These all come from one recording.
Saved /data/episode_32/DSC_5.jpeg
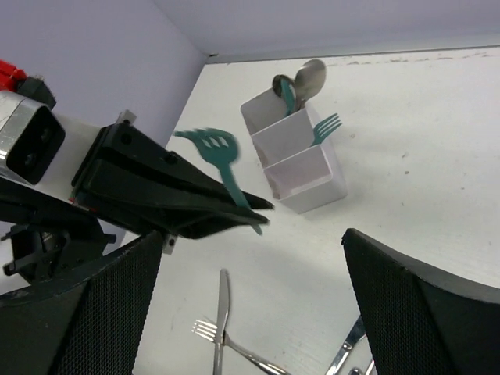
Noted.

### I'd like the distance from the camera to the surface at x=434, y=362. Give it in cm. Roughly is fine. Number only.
8

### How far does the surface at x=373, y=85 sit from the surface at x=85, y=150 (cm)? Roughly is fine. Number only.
46

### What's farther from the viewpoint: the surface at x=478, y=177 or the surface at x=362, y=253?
surface at x=478, y=177

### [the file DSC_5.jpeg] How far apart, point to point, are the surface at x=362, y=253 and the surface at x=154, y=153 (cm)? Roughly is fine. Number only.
16

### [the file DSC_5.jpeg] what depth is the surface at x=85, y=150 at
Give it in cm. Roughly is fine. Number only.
22

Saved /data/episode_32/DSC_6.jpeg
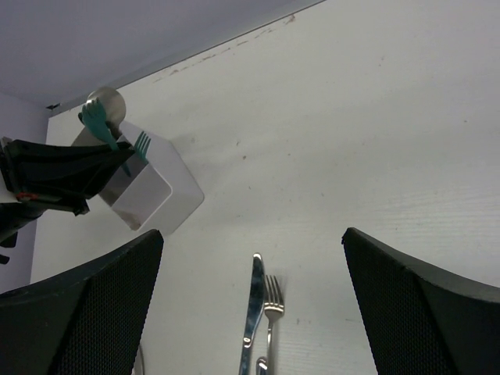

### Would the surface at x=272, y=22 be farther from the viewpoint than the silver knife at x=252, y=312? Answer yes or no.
yes

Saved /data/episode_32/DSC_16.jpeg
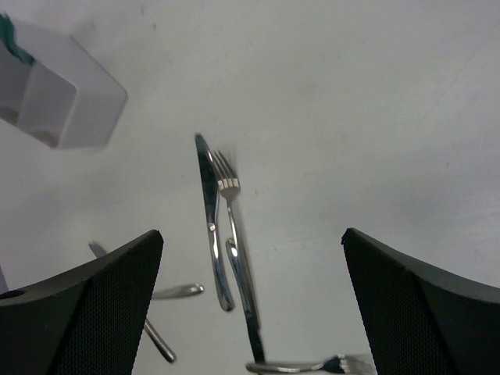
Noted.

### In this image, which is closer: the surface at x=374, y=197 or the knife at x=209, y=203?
surface at x=374, y=197

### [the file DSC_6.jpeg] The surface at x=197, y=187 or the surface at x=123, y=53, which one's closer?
surface at x=197, y=187

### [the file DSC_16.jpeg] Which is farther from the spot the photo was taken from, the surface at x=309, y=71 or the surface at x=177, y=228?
surface at x=177, y=228

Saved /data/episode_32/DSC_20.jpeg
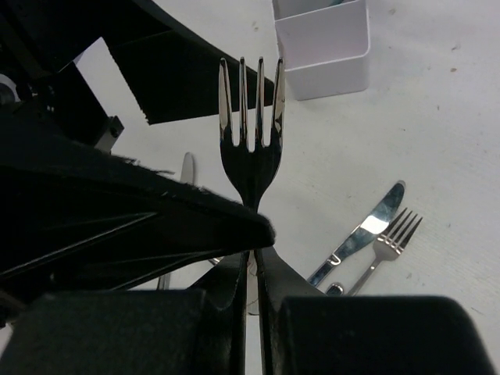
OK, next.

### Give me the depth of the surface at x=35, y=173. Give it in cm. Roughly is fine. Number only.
7

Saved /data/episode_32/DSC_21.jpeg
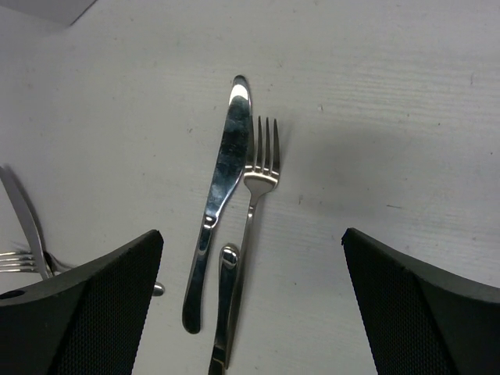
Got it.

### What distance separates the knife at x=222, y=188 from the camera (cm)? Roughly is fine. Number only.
24

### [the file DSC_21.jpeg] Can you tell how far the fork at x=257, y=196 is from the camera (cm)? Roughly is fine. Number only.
23

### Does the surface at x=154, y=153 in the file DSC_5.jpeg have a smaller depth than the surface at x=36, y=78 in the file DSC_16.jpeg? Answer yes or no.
yes

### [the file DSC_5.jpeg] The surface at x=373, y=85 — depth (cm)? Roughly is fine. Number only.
51

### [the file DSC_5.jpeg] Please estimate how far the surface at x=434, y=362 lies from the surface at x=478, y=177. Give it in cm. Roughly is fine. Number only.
40

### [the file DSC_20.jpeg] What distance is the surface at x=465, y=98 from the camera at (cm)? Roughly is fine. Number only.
33

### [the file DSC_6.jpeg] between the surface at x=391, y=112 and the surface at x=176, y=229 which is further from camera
surface at x=176, y=229

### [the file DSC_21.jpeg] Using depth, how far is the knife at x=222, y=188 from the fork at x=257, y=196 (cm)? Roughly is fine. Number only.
3

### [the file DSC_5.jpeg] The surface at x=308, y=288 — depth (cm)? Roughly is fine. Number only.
45

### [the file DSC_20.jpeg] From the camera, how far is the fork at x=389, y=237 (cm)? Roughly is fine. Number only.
33

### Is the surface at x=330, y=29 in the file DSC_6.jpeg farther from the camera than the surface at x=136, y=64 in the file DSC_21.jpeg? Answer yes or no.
yes

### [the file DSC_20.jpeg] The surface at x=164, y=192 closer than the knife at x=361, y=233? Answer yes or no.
yes

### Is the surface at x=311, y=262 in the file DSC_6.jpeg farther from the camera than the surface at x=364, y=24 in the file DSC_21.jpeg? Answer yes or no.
yes

